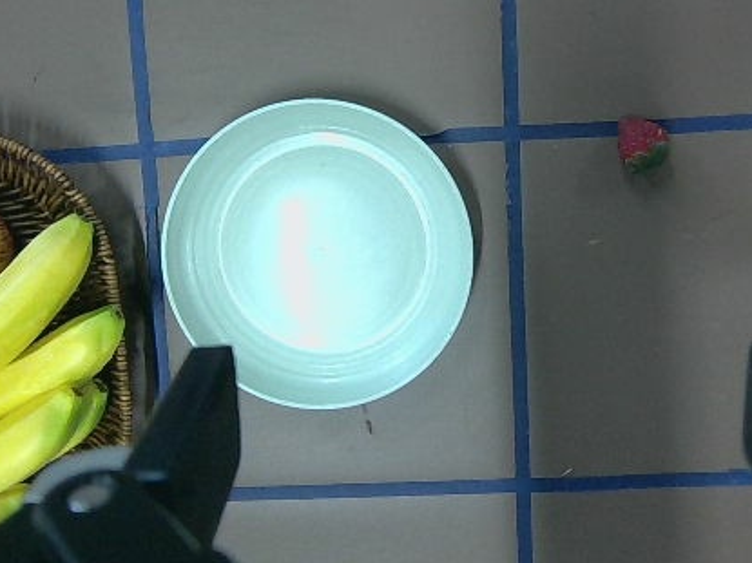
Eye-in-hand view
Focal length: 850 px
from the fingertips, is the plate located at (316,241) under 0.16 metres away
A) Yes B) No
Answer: B) No
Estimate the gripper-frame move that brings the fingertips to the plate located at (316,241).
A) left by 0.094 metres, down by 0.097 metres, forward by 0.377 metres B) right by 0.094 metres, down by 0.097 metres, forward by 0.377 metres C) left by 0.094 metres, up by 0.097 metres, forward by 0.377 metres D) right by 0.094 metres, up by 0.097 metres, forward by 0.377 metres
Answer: A) left by 0.094 metres, down by 0.097 metres, forward by 0.377 metres
